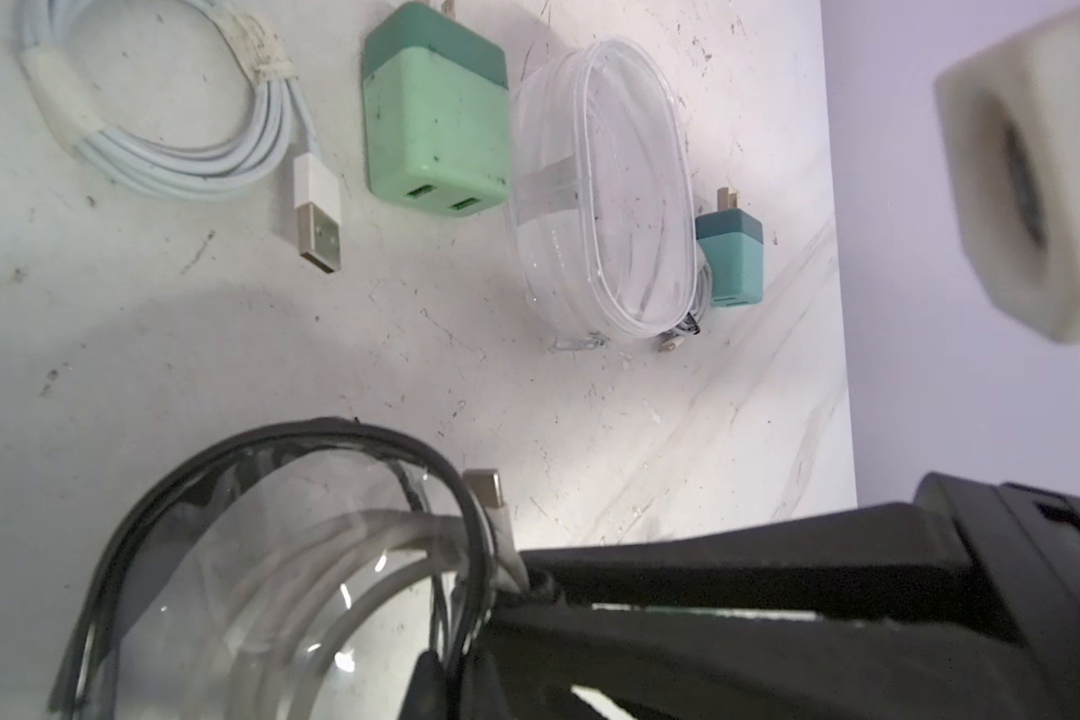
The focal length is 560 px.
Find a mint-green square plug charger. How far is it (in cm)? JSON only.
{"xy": [437, 135], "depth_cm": 15.2}
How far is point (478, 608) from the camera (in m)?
0.096
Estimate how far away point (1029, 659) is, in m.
0.070
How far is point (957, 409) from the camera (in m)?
0.539
